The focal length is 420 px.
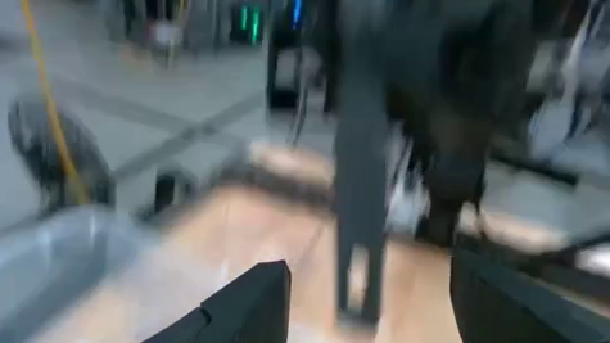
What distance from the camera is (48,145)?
1537 millimetres

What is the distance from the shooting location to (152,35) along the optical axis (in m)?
4.313

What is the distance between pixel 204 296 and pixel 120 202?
1.942m

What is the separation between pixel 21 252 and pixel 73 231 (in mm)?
38

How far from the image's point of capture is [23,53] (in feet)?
12.136

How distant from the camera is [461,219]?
68.0 centimetres

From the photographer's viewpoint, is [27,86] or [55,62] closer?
[27,86]

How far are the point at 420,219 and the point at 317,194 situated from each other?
173mm

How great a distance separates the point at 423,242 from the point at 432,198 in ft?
0.229

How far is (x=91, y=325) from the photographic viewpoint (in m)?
0.429

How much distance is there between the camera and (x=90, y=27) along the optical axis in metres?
4.683

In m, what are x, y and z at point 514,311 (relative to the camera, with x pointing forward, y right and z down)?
(0.071, 0.037, 0.025)

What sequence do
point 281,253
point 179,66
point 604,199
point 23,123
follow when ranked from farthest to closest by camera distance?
point 179,66, point 604,199, point 23,123, point 281,253

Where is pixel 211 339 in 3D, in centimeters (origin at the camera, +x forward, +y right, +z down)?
(6.3, -1.4, 2.6)

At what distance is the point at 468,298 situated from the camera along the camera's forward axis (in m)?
0.090

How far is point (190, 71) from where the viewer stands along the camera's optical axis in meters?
4.016

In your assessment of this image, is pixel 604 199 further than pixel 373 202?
Yes

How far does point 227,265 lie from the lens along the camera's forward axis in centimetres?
53.9

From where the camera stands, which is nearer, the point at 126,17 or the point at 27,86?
the point at 27,86

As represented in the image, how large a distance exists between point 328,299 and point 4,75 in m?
3.639

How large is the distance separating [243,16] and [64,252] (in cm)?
493.5

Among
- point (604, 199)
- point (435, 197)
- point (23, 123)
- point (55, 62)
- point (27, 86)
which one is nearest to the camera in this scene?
point (435, 197)

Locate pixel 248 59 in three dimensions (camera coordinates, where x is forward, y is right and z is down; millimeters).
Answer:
(4737, -619, -1238)
